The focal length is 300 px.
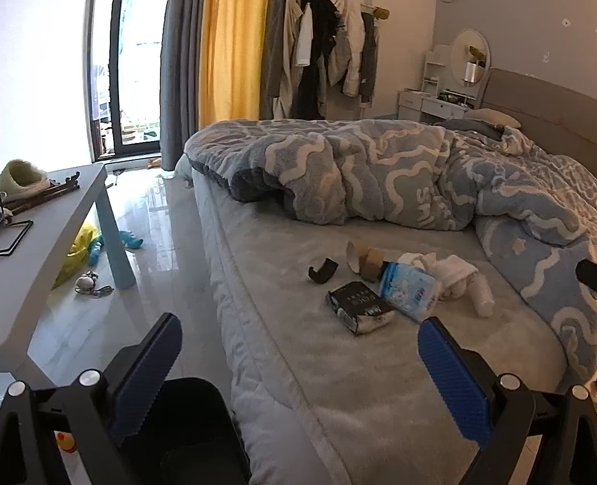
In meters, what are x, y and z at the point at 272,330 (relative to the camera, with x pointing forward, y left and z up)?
(0.335, 0.030, -0.103)

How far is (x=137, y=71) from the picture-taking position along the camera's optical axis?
5.837ft

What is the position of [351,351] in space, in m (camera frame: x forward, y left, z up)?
(0.297, -0.056, -0.117)

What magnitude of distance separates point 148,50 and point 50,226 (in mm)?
2045

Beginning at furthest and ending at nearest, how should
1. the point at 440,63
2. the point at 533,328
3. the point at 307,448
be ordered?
the point at 440,63 → the point at 533,328 → the point at 307,448

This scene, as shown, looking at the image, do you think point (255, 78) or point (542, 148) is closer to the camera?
point (542, 148)

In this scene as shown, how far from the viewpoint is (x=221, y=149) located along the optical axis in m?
0.717

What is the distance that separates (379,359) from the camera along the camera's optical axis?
0.946ft

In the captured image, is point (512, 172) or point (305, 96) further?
point (305, 96)

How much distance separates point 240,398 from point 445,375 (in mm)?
346

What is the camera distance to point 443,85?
7.179 feet

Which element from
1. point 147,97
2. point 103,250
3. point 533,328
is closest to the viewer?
point 533,328

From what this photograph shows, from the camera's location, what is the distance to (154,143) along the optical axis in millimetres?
2152

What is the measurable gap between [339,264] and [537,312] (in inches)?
13.59

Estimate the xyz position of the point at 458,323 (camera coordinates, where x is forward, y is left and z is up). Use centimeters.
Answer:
(33.8, -20.9, -10.7)

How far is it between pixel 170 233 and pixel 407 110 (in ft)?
7.316

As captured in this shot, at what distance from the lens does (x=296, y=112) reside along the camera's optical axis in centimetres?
188.1

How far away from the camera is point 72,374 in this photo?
0.613 metres

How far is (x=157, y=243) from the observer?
1206 millimetres

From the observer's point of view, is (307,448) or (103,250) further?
(103,250)

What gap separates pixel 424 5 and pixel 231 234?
2951mm

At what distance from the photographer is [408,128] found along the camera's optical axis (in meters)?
0.639

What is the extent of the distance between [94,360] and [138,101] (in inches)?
80.63
